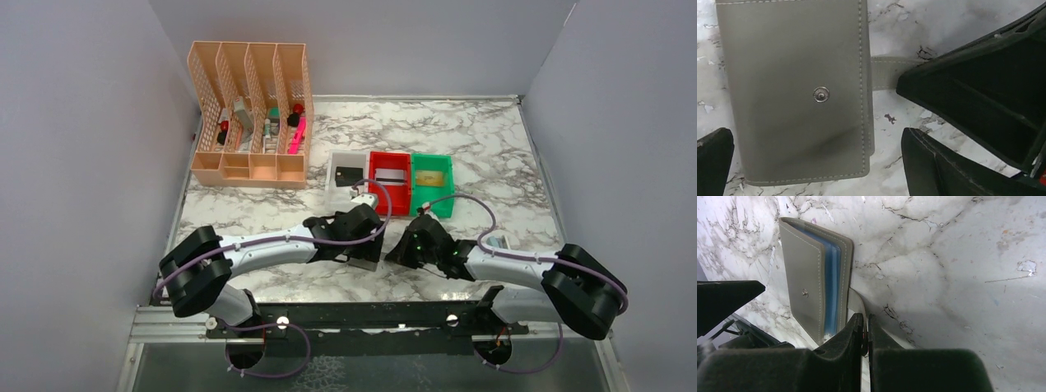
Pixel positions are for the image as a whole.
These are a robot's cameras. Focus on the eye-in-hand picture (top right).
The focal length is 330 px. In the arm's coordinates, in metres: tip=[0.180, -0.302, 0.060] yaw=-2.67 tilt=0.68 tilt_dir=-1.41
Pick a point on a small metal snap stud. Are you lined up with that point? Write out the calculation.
Small metal snap stud: pixel (819, 93)
Going straight down, the gripper lands at: (807, 117)
Offset right in the image ≈ 0.006 m
Offset up in the image ≈ 0.012 m
Image right, in the arm's axes = (cos(yaw), sin(yaw)) = (cos(-2.67), sin(-2.67)) = (-0.891, -0.454)
Image up, in the arm's axes = (-sin(yaw), cos(yaw)) = (0.454, -0.891)
Move = offset right × image right + offset up × image up = 0.006 × (-0.891, -0.454) + 0.012 × (0.454, -0.891) = (0.000, -0.013) m
Goal = tip + move = (0.180, -0.302) + (0.000, -0.013) = (0.180, -0.315) m
Distance to move = √(0.000² + (-0.013)²) = 0.013 m
Lined up (within 0.02 m)? 0.013 < 0.02, so yes
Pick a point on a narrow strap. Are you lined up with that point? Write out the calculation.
Narrow strap: pixel (884, 72)
Going straight down, the gripper lands at: (807, 117)
Offset right in the image ≈ 0.052 m
Offset up in the image ≈ 0.019 m
Image right, in the arm's axes = (cos(yaw), sin(yaw)) = (cos(-2.67), sin(-2.67)) = (-0.891, -0.454)
Image up, in the arm's axes = (-sin(yaw), cos(yaw)) = (0.454, -0.891)
Move = offset right × image right + offset up × image up = 0.052 × (-0.891, -0.454) + 0.019 × (0.454, -0.891) = (-0.038, -0.041) m
Goal = tip + move = (0.180, -0.302) + (-0.038, -0.041) = (0.142, -0.343) m
Distance to move = √((-0.038)² + (-0.041)²) = 0.056 m
Lined up (within 0.02 m)? 0.056 ≥ 0.02, so no
